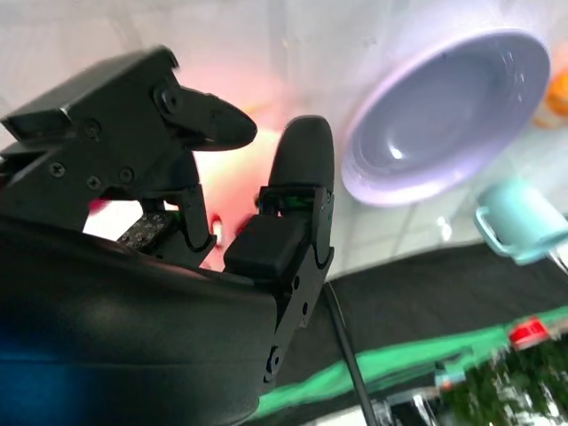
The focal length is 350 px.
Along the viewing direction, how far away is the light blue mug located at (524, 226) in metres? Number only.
0.424
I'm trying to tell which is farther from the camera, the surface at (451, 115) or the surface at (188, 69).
surface at (451, 115)
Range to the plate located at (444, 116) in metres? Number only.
0.332
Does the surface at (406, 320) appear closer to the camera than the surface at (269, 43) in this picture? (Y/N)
N.
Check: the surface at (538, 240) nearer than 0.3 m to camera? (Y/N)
N.
